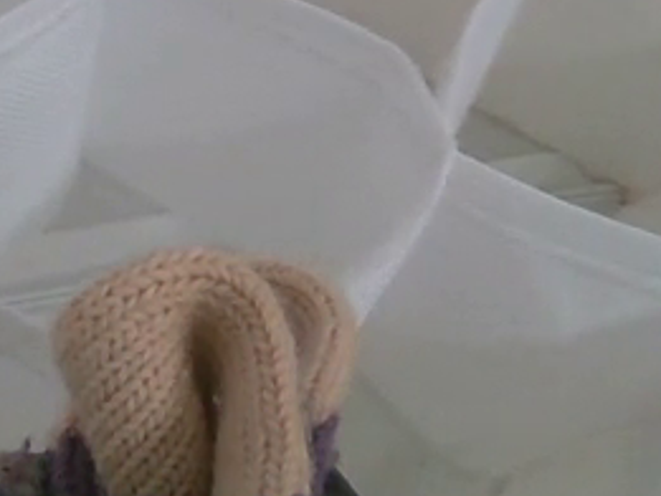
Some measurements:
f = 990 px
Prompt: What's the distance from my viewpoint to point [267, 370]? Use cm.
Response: 8.0

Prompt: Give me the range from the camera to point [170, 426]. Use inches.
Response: 3.1

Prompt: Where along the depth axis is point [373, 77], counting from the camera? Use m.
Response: 0.169

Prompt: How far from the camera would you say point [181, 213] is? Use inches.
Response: 8.8

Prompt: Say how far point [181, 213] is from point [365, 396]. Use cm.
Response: 5.7

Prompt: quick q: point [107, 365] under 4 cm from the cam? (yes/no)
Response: No.

